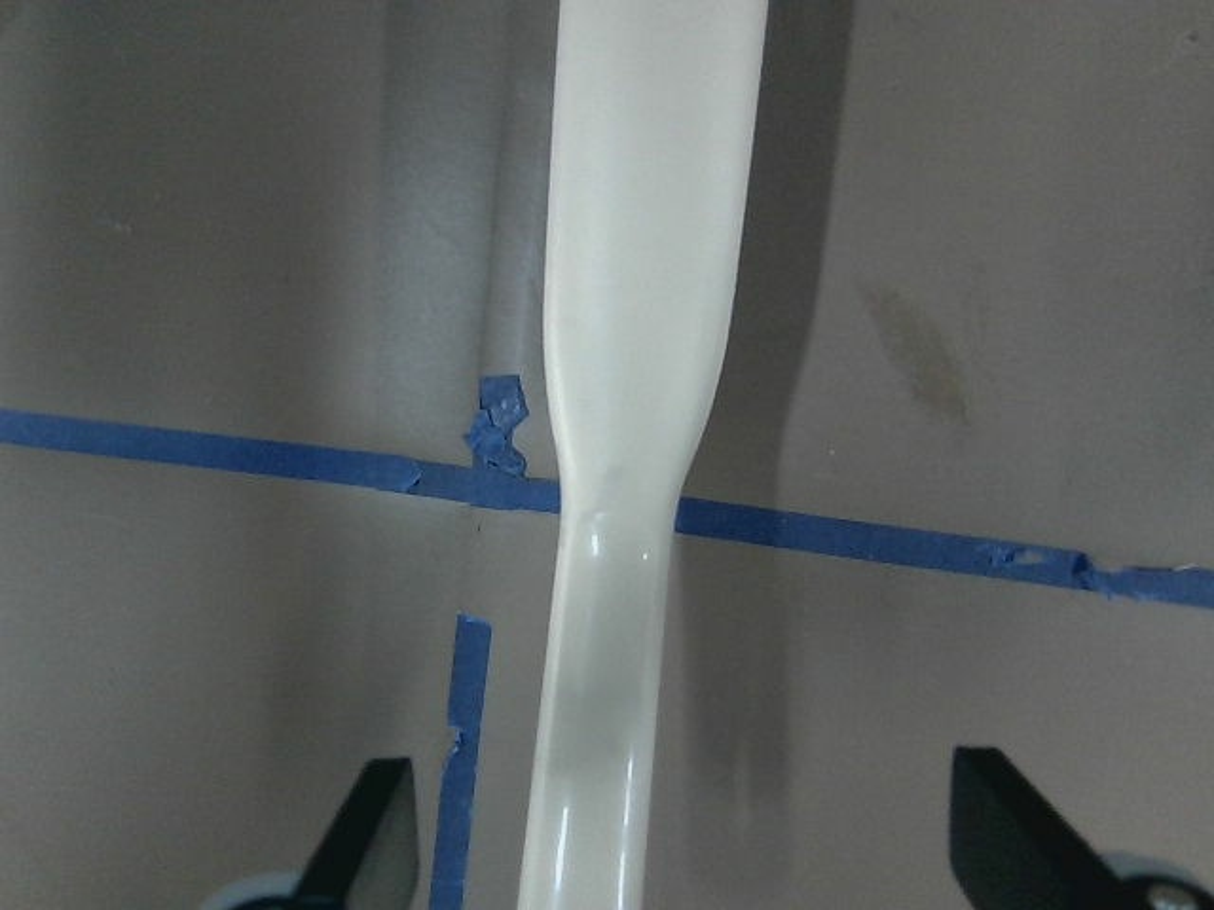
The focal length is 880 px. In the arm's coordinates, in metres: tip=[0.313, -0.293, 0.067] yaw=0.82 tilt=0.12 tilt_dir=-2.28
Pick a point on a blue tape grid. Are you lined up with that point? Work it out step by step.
Blue tape grid: pixel (989, 558)
Going straight down, the gripper lands at: (689, 636)
Offset right in the image ≈ 0.076 m
Offset up in the image ≈ 0.022 m
Image right, in the arm's axes = (cos(yaw), sin(yaw)) = (cos(0.82), sin(0.82)) = (0.682, 0.731)
Image up, in the arm's axes = (-sin(yaw), cos(yaw)) = (-0.731, 0.682)
Move = offset right × image right + offset up × image up = 0.076 × (0.682, 0.731) + 0.022 × (-0.731, 0.682) = (0.036, 0.071) m
New position = tip + move = (0.313, -0.293) + (0.036, 0.071) = (0.349, -0.222) m
Distance to move = √(0.036² + 0.071²) = 0.080 m
Lined up (within 0.02 m)? 0.080 ≥ 0.02, so no
